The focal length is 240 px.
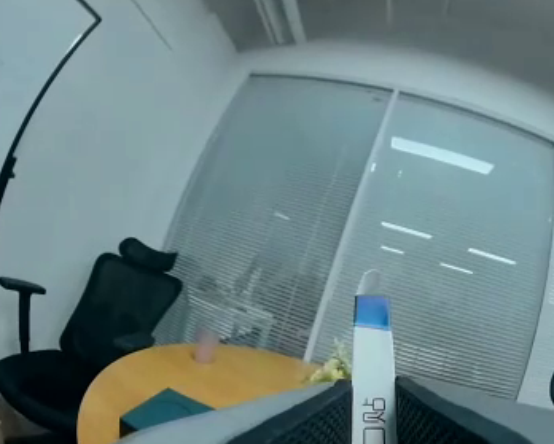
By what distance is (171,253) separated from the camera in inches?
56.05

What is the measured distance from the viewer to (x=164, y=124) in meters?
1.560

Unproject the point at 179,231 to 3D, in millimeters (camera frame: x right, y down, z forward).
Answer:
(-617, 50, 1581)

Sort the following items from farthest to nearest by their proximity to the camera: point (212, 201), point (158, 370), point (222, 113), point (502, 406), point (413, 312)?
1. point (222, 113)
2. point (212, 201)
3. point (413, 312)
4. point (158, 370)
5. point (502, 406)

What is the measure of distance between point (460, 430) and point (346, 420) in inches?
2.11

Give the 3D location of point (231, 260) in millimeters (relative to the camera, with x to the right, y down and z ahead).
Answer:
(-253, 205, 1373)

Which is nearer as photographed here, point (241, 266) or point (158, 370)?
point (158, 370)

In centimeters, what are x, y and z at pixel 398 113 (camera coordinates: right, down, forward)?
(66.7, -67.0, 126.2)

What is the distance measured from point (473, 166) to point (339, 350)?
1.172 meters

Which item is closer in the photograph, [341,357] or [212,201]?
[341,357]

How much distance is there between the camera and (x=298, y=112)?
1.530m

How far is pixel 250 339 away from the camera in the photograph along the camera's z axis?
1.193 m

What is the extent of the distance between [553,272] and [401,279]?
83.7 centimetres

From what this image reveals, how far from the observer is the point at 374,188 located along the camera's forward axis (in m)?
1.177

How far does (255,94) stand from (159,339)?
171.1 cm

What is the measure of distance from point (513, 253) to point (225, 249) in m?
1.549

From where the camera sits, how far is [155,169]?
1550 millimetres

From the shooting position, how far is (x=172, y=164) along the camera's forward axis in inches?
64.88

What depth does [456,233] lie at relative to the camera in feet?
3.101

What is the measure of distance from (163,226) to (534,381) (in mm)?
2294

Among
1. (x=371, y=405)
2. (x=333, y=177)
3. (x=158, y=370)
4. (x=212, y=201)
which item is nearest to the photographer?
(x=371, y=405)

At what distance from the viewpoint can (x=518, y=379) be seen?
591mm
